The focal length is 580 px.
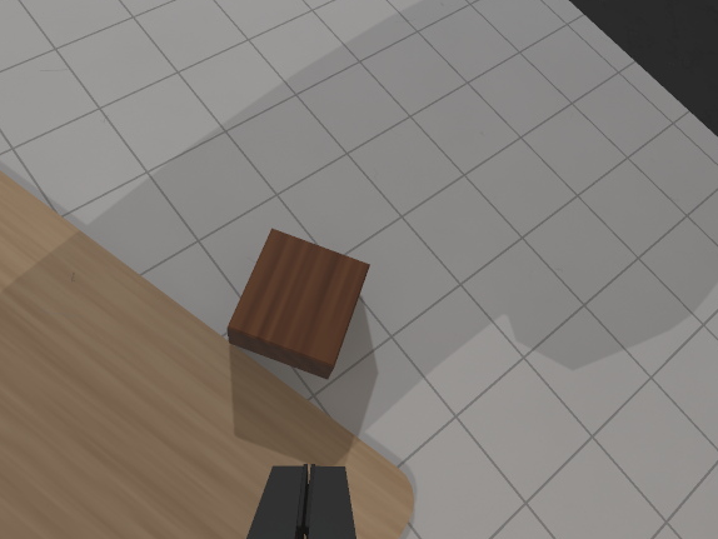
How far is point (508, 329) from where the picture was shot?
0.214m

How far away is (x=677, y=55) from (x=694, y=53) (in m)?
0.055

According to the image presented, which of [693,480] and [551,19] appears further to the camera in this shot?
[551,19]

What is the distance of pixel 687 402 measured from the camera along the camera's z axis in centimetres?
21.4

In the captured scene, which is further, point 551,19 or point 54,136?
point 551,19

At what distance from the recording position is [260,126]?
0.231 meters

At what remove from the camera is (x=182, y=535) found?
0.553 ft

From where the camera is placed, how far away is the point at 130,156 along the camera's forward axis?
0.708ft

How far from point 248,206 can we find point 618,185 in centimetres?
15.5

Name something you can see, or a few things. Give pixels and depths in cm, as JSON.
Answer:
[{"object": "block", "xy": [298, 304], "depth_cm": 18.3}]

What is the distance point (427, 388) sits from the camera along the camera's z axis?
200 mm

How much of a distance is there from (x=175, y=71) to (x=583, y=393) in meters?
0.200

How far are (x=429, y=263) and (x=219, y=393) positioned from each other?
0.293ft

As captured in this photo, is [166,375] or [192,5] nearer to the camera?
[166,375]

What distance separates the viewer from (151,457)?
0.175 m

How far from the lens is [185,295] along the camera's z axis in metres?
0.198

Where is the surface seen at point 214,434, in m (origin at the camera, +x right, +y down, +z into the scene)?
(-0.045, 0.051, 0.181)

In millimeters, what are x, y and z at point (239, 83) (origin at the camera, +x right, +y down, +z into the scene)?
(-49, -77, 237)
